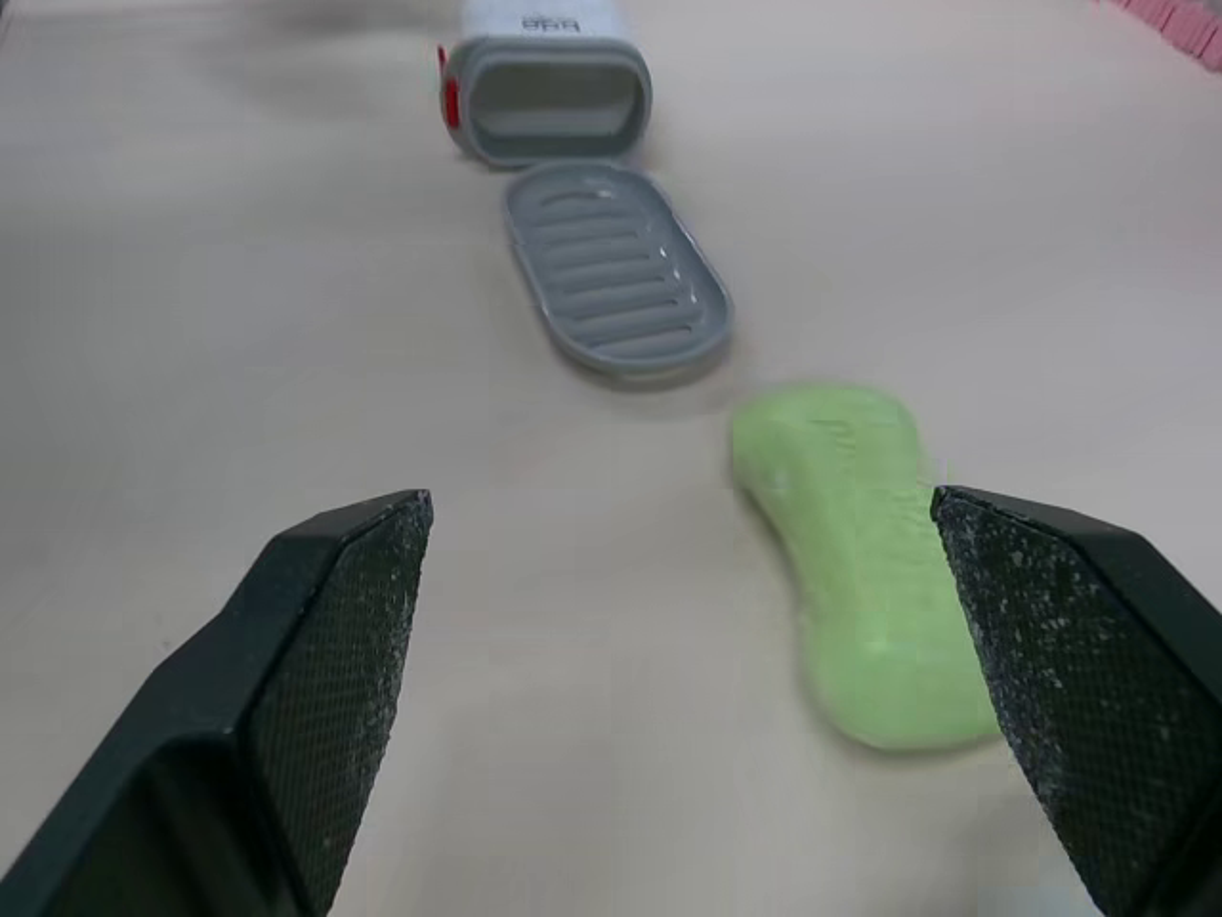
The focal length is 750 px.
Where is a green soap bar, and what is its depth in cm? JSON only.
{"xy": [860, 562], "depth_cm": 14.9}
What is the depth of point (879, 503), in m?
0.157
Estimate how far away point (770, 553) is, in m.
0.174
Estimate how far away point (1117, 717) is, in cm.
6.6
